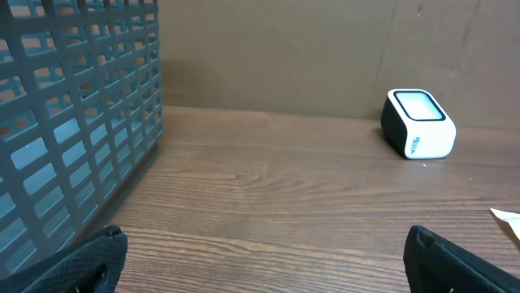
Based on this wrist cam shot, is the basket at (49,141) left of where the TCP is now? True or false? True.
what's the forward distance to the basket from the fingertips along the gripper's pointing direction
Give it in inches. Approx. 4.4 inches.
